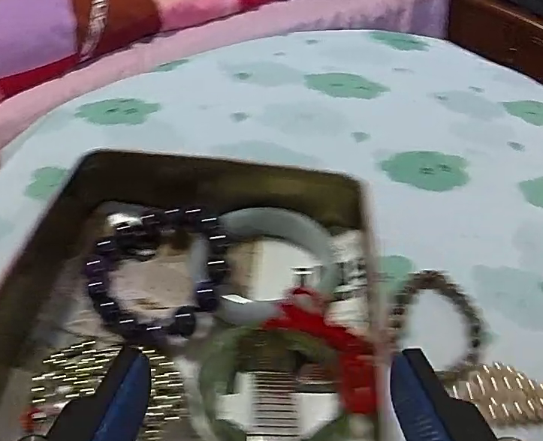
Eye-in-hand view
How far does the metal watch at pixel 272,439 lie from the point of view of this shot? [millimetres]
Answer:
158 mm.
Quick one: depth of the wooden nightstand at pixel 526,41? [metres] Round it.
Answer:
Somewhere near 1.20 m.
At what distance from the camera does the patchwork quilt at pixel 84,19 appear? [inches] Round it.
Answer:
28 in, roughly.
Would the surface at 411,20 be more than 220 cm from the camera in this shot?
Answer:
no
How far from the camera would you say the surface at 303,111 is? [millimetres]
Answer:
Around 349 mm.
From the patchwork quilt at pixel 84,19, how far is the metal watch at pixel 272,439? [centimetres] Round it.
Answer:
About 78 cm, straight-line.
